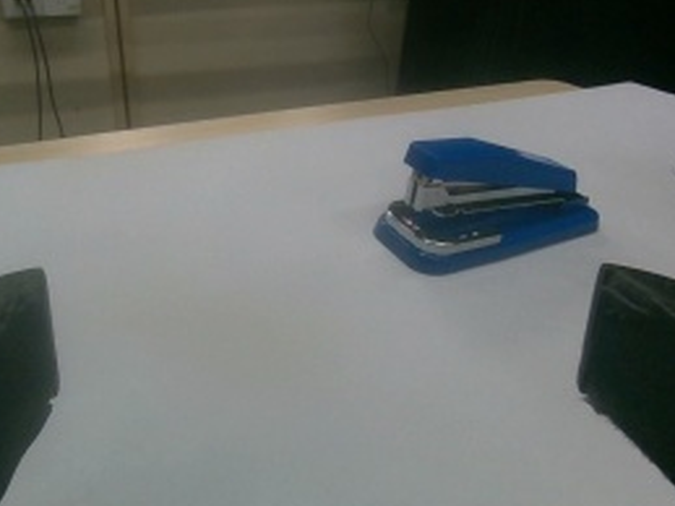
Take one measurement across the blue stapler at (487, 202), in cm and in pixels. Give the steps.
Actual span ≈ 6.4 cm
Edge pixels: (487, 142), (487, 262)
Span in the image = 262 − 142 = 120 px
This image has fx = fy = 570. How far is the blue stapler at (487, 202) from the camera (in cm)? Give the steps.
Distance from the camera = focal length × actual span ÷ span in the image = 570 × 6.4 ÷ 120 = 30.4 cm
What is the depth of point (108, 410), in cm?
21.3
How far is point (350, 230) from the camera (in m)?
0.332
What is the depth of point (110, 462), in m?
0.194
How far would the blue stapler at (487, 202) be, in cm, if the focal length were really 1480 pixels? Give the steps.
Distance from the camera = focal length × actual span ÷ span in the image = 1480 × 6.4 ÷ 120 = 78.9 cm
